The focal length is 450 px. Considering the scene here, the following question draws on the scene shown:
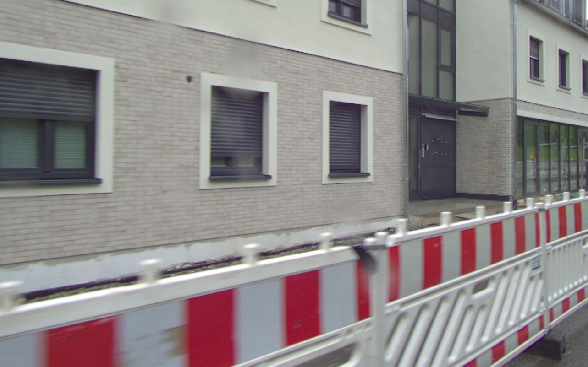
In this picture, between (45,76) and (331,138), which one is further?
(331,138)

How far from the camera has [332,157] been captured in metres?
8.57

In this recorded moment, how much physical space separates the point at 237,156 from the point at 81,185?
2403 mm

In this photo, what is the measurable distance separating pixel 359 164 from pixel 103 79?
517cm

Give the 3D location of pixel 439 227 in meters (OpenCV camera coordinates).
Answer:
(3.22, 0.93, 10.16)

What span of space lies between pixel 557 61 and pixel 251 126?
13.3 metres

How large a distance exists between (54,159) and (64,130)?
0.36m

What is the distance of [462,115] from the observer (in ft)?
47.7

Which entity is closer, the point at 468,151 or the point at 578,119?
the point at 468,151

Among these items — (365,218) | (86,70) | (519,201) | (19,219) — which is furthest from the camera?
(519,201)

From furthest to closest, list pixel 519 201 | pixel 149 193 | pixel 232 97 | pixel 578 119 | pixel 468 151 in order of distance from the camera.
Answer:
pixel 578 119 > pixel 468 151 > pixel 519 201 > pixel 232 97 > pixel 149 193

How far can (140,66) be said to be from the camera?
5.91m

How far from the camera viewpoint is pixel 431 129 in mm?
13723

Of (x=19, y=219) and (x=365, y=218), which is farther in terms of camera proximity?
(x=365, y=218)

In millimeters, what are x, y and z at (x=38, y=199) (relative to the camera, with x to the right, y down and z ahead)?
(-2902, 173, 5190)

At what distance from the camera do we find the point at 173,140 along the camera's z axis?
6271 millimetres

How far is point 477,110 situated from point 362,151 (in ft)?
22.2

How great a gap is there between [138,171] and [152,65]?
1393mm

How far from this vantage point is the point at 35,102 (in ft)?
17.2

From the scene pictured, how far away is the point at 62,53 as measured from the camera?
5.28 m

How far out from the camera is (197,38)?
21.1ft

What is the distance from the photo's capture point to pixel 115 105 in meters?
5.72

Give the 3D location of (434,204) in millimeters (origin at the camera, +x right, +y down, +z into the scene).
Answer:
(3645, 512, 11861)
